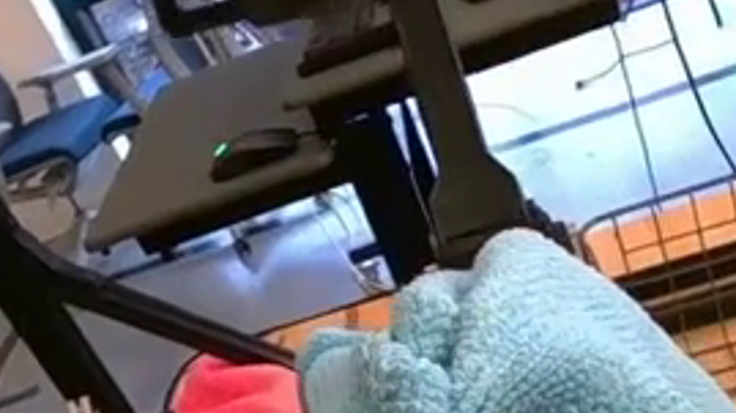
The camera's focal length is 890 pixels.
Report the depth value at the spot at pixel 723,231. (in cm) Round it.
approx. 77 centimetres
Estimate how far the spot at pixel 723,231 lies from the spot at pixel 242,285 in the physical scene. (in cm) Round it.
approx. 235 centimetres
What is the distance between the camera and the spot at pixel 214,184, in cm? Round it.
approx. 120 centimetres
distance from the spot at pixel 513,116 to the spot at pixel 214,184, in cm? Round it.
approx. 227 centimetres
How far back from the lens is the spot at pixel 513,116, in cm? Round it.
approx. 332 centimetres
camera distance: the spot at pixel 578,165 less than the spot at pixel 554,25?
no
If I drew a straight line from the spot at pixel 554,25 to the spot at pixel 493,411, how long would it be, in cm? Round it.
approx. 103 centimetres
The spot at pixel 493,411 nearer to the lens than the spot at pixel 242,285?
yes
